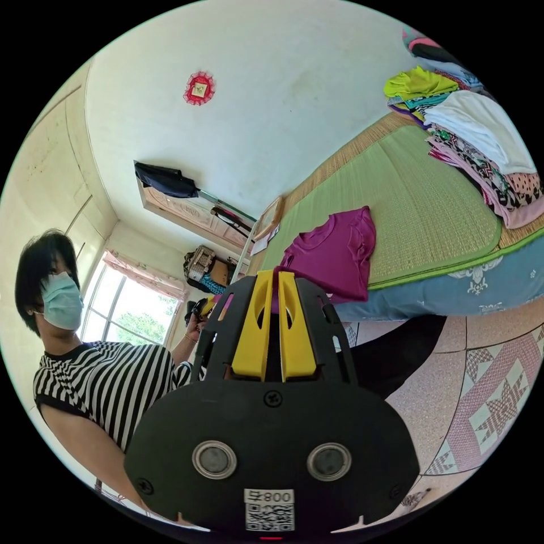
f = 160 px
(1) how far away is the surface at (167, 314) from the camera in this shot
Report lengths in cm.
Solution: It's roughly 267.2 cm from the lens.
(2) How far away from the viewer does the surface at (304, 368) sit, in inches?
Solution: It's 2.4 in away.
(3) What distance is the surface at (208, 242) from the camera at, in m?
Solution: It's 2.389 m away.
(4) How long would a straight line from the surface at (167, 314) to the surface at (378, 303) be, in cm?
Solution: About 337.7 cm, straight-line.
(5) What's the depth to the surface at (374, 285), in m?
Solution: I'd say 0.355 m.
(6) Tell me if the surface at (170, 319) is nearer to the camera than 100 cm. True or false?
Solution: False.
